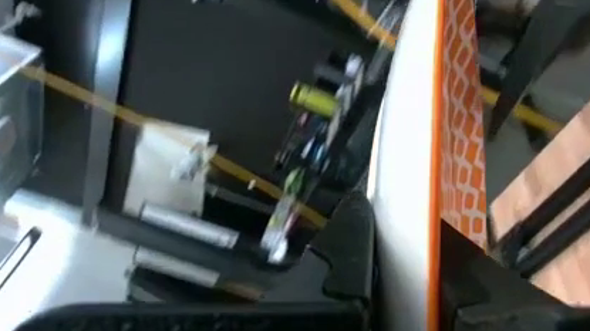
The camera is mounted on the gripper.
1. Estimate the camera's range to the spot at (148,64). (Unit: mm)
Somewhere near 3358 mm.
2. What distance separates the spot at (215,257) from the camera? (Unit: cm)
I'd say 217.4 cm.
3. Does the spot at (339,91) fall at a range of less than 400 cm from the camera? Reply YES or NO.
YES
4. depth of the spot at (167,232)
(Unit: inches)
84.0 in or so.
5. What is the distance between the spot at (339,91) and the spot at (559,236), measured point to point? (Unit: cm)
My estimate is 187.5 cm.
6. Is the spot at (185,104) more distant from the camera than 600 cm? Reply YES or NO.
NO
